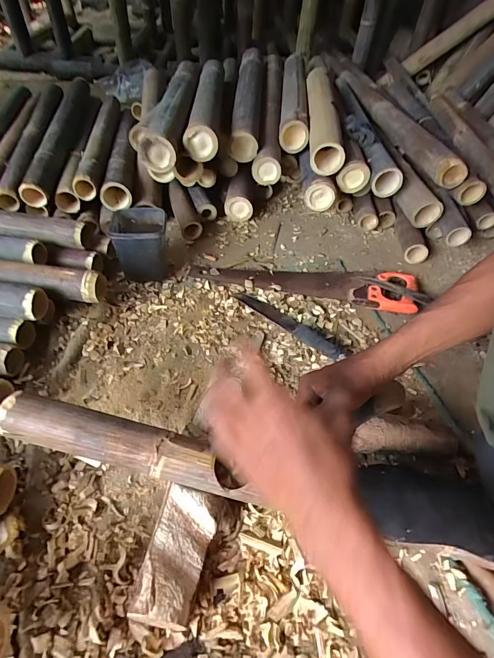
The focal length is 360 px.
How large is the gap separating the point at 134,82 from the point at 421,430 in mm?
1566

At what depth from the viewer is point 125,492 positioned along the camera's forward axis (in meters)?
0.518

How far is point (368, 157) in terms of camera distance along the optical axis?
882 mm

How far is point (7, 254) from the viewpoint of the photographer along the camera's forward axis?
70.9cm

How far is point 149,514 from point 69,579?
0.112 metres

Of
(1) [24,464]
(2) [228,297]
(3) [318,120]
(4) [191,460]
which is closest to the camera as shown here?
(4) [191,460]

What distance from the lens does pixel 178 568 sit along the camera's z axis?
42.1 centimetres

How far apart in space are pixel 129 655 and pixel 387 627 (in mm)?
337

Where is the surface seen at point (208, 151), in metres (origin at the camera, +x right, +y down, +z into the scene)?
(-0.083, -0.382, 0.778)

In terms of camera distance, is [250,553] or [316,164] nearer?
[250,553]

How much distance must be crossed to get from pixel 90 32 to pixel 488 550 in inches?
99.74

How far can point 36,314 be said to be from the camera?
0.633 meters

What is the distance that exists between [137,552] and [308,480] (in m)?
0.329

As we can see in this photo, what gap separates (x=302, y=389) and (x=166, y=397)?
277 mm

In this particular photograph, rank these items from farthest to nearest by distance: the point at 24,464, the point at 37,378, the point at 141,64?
1. the point at 141,64
2. the point at 37,378
3. the point at 24,464

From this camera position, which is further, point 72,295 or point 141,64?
point 141,64

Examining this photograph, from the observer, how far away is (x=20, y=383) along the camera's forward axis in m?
0.604

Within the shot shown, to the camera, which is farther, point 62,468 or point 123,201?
point 123,201

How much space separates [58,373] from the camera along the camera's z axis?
0.628m

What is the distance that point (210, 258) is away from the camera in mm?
854

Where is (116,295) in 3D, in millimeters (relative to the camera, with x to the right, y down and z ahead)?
(-271, -70, 752)

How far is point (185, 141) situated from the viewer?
2.462ft

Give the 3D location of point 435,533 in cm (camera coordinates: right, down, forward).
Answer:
(21.4, 23.3, 41.2)
